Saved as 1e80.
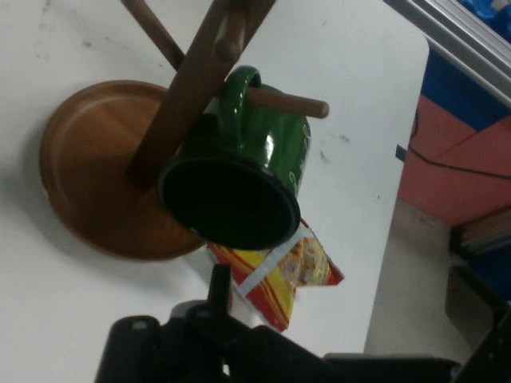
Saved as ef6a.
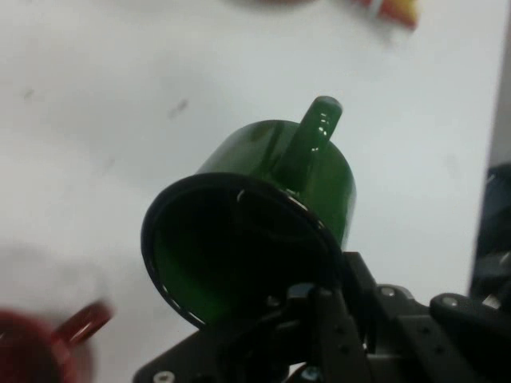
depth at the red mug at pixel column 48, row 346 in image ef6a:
32 cm
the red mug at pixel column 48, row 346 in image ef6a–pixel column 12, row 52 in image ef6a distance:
26 cm
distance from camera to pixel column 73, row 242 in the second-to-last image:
35 cm
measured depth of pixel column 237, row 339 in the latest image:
12 cm
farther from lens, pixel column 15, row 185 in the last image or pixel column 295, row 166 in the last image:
Pixel column 15, row 185 in the last image
